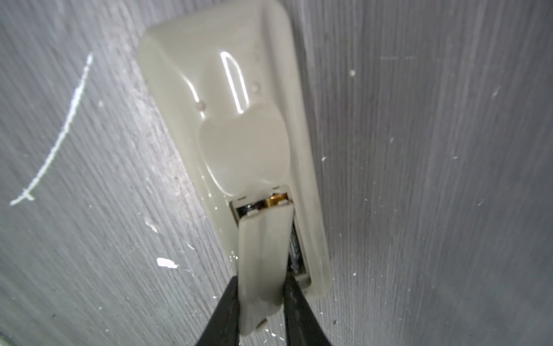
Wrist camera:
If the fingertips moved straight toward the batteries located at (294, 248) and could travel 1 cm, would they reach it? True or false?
False
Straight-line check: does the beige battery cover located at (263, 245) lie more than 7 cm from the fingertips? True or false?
False
